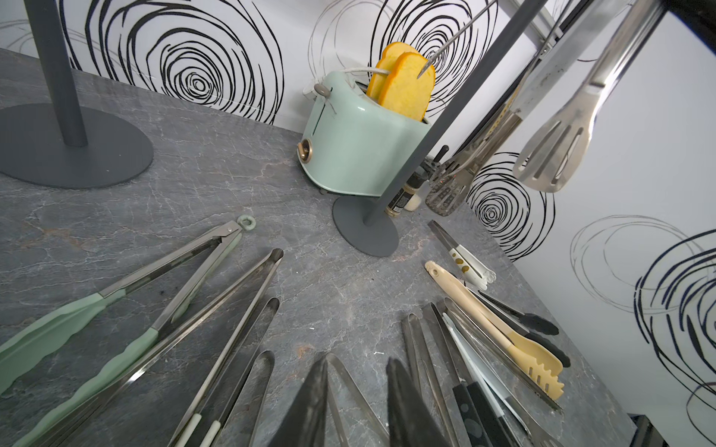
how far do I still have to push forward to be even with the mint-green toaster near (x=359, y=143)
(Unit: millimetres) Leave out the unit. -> 347
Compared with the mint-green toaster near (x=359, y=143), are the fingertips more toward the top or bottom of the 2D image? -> bottom
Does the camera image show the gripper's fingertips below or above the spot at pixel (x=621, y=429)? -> above
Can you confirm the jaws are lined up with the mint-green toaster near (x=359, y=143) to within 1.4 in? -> yep
